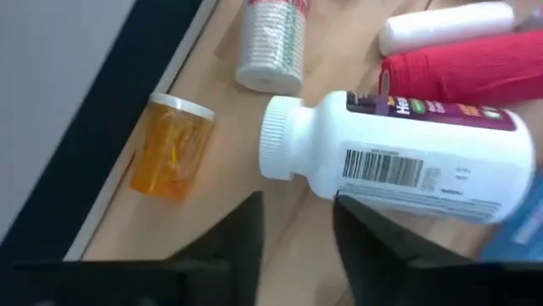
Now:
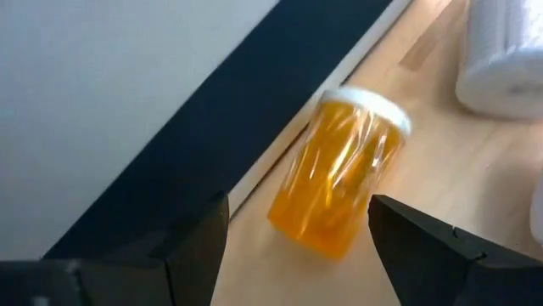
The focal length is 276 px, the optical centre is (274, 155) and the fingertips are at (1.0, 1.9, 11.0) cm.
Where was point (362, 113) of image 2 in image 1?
[174, 111]
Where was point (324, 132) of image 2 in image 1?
[153, 124]
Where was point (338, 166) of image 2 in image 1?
[168, 141]
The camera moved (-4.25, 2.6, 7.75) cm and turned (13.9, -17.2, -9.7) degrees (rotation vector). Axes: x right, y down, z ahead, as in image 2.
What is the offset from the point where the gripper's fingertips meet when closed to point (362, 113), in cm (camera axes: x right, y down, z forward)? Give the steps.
Same point in image 1: (174, 111)
Lens distortion: small
Without the rotation = (174, 111) rotated by (-13.9, 17.2, 9.7) degrees = (264, 171)
Parallax in x = 264 − 362 = -98 px
Pixels from centre = 264 − 274 = -10 px
Depth = (focal length × move right − pixels from centre × move ahead) ÷ parallax = (276 × (-4.25) − (-10) × 7.75) ÷ (-98) = (-1173 − (-77.5)) ÷ (-98) = -1095.5 ÷ (-98) = 11.2 cm
Right of the camera = (x − centre x) × depth ÷ focal length = (362 − 274) × 11.2 ÷ 276 = 3.6 cm
Down from the camera = (y − centre y) × depth ÷ focal length = (113 − 155) × 11.2 ÷ 276 = -1.7 cm
Offset = (right, down, depth) − fingertips = (3.6, -1.7, 11.2) − (1.0, 1.9, 11.0) = (2.6, -3.6, 0.2) cm
Between the fingers? no
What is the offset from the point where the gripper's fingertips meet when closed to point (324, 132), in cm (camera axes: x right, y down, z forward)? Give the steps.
Same point in image 1: (153, 124)
Lens distortion: small
Without the rotation = (153, 124) rotated by (-13.9, 17.2, 9.7) degrees = (244, 180)
Parallax in x = 244 − 324 = -80 px
Pixels from centre = 244 − 274 = -30 px
Depth = (focal length × move right − pixels from centre × move ahead) ÷ parallax = (276 × (-4.25) − (-30) × 7.75) ÷ (-80) = (-1173 − (-232.5)) ÷ (-80) = -940.5 ÷ (-80) = 11.8 cm
Right of the camera = (x − centre x) × depth ÷ focal length = (324 − 274) × 11.8 ÷ 276 = 2.1 cm
Down from the camera = (y − centre y) × depth ÷ focal length = (132 − 155) × 11.8 ÷ 276 = -1.0 cm
Offset = (right, down, depth) − fingertips = (2.1, -1.0, 11.8) − (1.0, 1.9, 11.0) = (1.1, -2.9, 0.8) cm
Between the fingers? no
